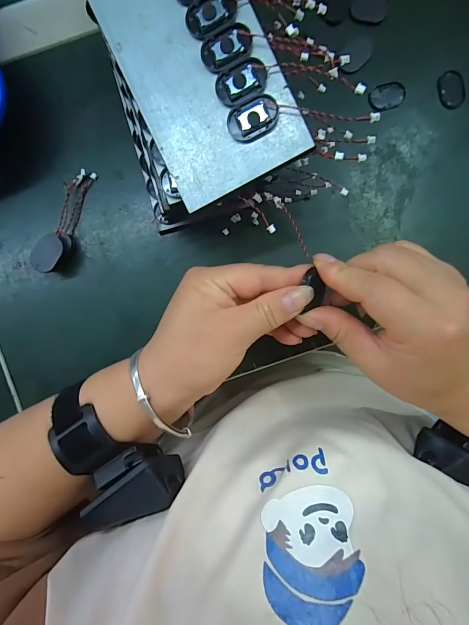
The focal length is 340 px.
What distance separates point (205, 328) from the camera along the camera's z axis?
19.3 cm

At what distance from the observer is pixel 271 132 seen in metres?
0.187

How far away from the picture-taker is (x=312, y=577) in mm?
179

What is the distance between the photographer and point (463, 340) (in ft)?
0.544

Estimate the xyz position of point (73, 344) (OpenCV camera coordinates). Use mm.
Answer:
(-135, 27, 284)

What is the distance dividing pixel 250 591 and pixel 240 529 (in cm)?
2.8

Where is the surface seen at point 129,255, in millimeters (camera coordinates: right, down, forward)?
(-85, -46, 274)

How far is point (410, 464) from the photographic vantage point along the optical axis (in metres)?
0.208

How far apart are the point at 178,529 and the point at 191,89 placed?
242mm

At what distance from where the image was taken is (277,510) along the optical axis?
0.194 meters

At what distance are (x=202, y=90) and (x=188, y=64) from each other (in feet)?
0.054

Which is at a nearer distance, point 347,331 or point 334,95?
point 347,331

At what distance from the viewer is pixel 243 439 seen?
0.796 ft

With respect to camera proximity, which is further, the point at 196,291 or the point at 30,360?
the point at 30,360

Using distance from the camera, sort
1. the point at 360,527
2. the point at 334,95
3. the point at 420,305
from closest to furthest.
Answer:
the point at 420,305 → the point at 360,527 → the point at 334,95

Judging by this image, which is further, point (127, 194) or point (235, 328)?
point (127, 194)

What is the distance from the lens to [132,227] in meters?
0.273

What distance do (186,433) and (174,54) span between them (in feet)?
0.741

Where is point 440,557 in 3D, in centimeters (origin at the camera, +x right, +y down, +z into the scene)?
(10.3, 12.3, 17.0)

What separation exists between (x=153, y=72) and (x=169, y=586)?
0.269 m

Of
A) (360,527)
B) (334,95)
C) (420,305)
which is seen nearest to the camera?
(420,305)

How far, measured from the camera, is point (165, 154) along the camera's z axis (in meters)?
0.197
